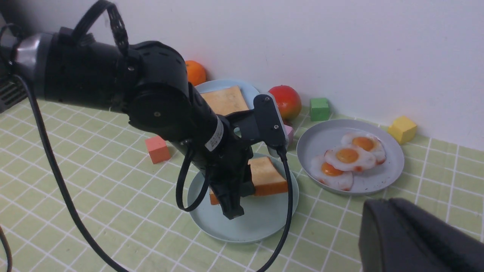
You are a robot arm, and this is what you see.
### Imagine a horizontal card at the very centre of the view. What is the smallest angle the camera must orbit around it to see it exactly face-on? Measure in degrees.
48

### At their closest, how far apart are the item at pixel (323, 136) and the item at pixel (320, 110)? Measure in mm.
21

